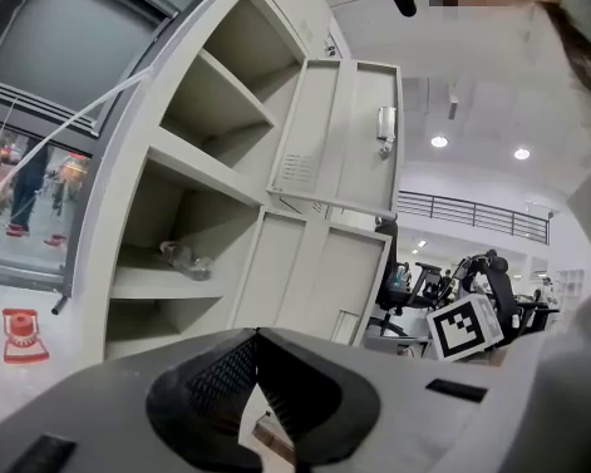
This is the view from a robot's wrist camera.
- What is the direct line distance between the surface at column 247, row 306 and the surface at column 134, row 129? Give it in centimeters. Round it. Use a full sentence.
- The actual distance between the surface at column 247, row 306 and the surface at column 134, row 129 is close to 38 centimeters.
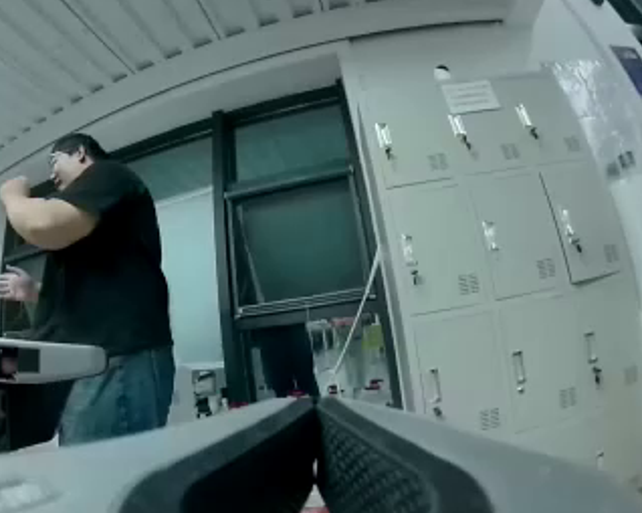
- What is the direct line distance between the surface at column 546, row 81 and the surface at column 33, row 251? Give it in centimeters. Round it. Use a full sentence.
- The actual distance between the surface at column 546, row 81 and the surface at column 33, row 251 is close to 399 centimeters.
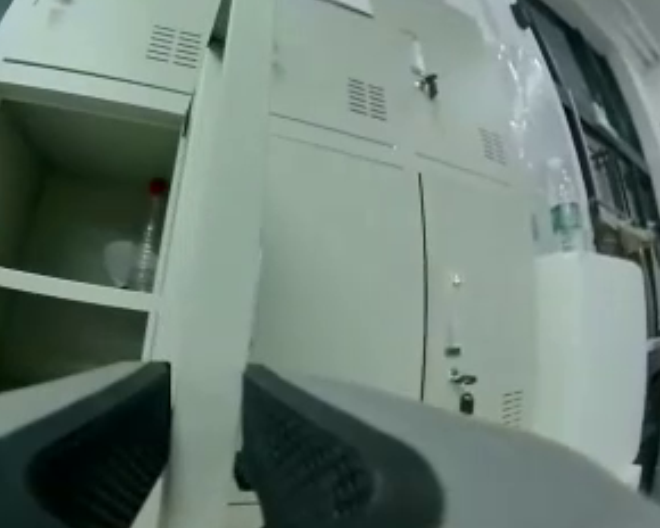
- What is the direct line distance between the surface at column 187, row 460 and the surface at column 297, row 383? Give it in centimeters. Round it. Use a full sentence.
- The actual distance between the surface at column 187, row 460 and the surface at column 297, row 383 is close to 5 centimeters.
